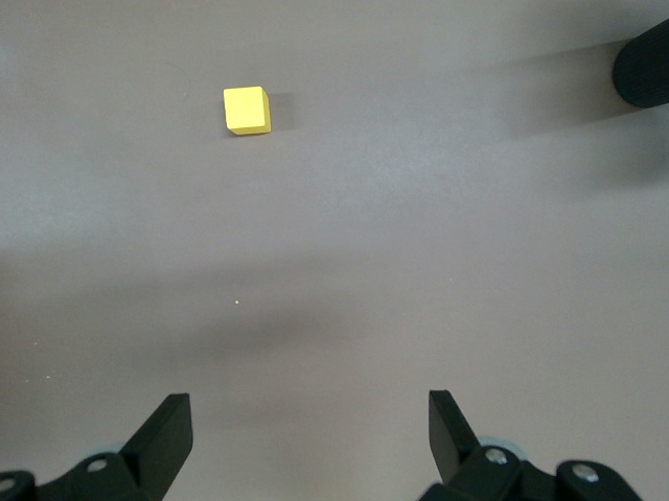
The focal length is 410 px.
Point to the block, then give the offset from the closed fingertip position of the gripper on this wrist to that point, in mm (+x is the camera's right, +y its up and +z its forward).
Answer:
(248, 110), offset (-101, 239, 343)

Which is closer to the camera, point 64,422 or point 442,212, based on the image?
point 442,212

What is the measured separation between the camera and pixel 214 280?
1.934 ft

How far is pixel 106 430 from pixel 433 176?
62.6 cm

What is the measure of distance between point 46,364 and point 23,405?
7.7cm

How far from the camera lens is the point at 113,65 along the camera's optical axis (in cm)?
55.6

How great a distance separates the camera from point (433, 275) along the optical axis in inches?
22.98

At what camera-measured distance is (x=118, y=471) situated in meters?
0.101

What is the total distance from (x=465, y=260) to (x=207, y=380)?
422 millimetres

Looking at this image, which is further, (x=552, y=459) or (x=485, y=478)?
(x=552, y=459)

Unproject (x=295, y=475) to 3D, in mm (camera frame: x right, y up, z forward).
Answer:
(-65, -348, 625)

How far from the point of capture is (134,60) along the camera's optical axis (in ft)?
1.819

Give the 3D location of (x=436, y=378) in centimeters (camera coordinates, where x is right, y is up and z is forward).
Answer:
(14.8, -18.9, 60.2)

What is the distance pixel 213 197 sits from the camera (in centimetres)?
57.5

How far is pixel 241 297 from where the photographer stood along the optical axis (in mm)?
592

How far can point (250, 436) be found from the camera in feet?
2.026

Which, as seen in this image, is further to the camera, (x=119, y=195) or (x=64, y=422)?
(x=64, y=422)

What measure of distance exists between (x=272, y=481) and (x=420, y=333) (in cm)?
32.9
